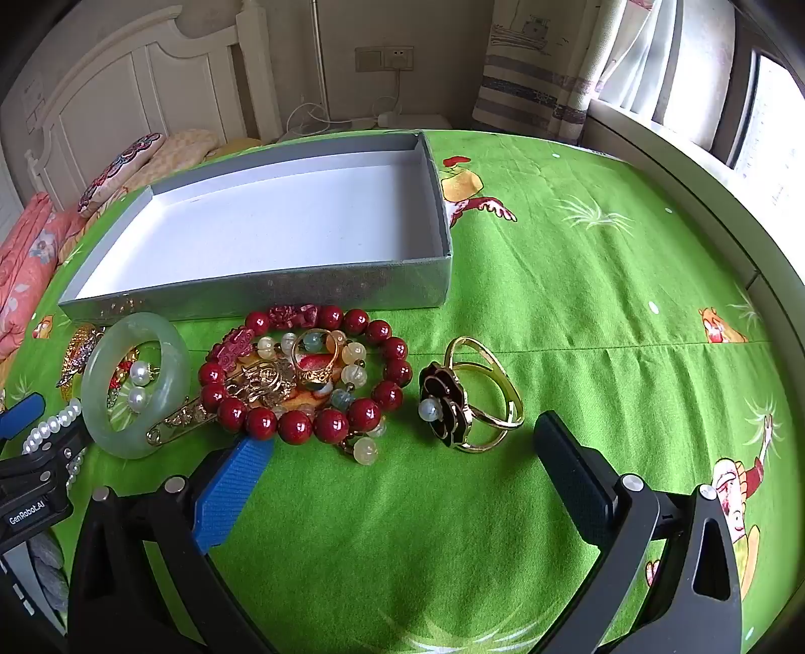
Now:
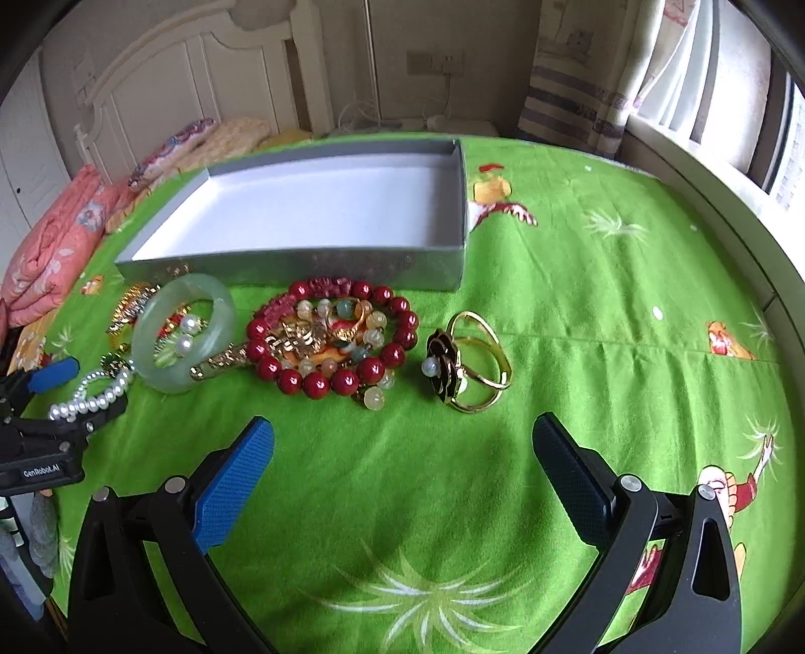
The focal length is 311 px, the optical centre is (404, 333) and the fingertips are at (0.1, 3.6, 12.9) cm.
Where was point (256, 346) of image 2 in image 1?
[214, 393]
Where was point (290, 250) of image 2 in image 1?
[242, 276]
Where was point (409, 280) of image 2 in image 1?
[385, 299]
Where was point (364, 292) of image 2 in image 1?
[333, 319]
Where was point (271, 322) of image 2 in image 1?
[227, 366]
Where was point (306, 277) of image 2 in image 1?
[264, 306]
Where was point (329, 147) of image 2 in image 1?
[281, 151]
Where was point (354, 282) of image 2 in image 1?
[321, 307]
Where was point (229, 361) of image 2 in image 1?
[187, 419]
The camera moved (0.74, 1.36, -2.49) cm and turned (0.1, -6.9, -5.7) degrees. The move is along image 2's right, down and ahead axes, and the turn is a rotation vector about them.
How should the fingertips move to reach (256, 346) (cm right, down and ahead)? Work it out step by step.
Same point in image 1: (214, 393)
Lens distortion: too large to triangulate
Estimated depth ~ 13.3 cm
Right of the camera ~ -6.9 cm
Down from the camera ~ 0.6 cm
From the fingertips = (right, down, depth) - fingertips = (-6.9, 0.6, 13.3) - (0.1, 3.6, 12.9) = (-7.0, -3.0, 0.4) cm
Between the fingers? no
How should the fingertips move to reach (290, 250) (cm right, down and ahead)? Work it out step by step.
Same point in image 1: (242, 276)
Lens distortion: significant, but it mostly cancels in the depth
Corrected for the turn = (242, 276) rotated by (-0.1, 6.9, 5.7) degrees = (293, 266)
Shift in y = 266 - 250 = 16 px
Pixels from centre = 266 - 333 = -67 px
Depth = (focal length * move down - pixels from centre * move ahead) / shift = (311 * 1.36 - (-67) * (-2.49)) / 16 = (422.96 - 166.83) / 16 = 256.13 / 16 = 16.0 cm
Right of the camera ~ -6.3 cm
Down from the camera ~ -4.6 cm
From the fingertips = (right, down, depth) - fingertips = (-6.3, -4.6, 16.0) - (0.1, 3.6, 12.9) = (-6.4, -8.2, 3.1) cm
Between the fingers? no
